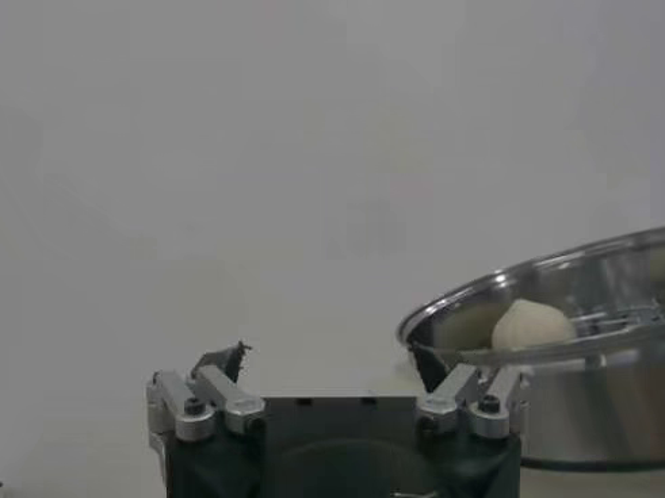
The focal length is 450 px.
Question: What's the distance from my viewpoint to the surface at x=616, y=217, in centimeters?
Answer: 70.0

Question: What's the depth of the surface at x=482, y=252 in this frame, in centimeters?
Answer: 66.1

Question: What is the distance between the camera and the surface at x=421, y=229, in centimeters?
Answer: 64.5

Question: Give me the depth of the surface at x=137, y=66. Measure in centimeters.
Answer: 57.4

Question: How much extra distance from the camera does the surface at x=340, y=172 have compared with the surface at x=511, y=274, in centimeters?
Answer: 12.9

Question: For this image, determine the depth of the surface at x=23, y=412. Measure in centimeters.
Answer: 56.5

